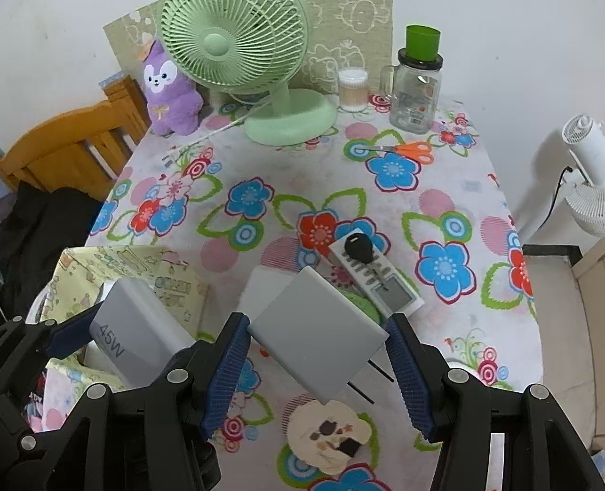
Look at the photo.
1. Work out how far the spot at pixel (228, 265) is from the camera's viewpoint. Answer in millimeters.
Roughly 363 millimeters.
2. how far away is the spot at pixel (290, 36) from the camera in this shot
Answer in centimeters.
Roughly 28 centimeters.
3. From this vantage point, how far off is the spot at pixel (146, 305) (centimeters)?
Roughly 13 centimeters.
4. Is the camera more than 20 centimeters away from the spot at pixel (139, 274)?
Yes.
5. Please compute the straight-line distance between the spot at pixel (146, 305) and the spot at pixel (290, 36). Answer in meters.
Roughly 0.32 meters.
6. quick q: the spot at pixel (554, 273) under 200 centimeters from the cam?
Yes.
